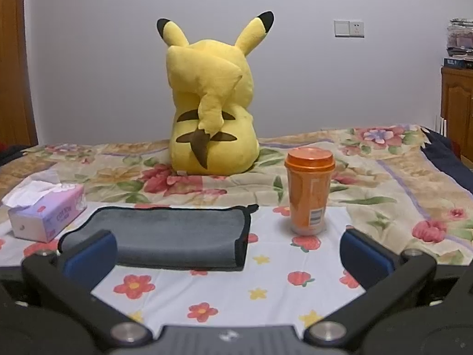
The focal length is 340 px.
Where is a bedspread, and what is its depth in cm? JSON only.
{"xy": [392, 192], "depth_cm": 70.5}
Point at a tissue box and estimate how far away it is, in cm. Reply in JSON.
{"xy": [41, 221], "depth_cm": 51.5}
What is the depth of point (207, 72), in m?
0.808
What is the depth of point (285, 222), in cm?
59.5
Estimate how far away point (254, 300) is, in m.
0.396
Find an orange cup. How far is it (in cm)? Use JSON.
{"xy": [311, 167], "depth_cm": 50.7}
